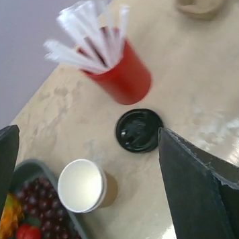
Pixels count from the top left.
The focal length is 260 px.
Measured across, the lidless tan cup near [82, 185] comes to 0.12 m.
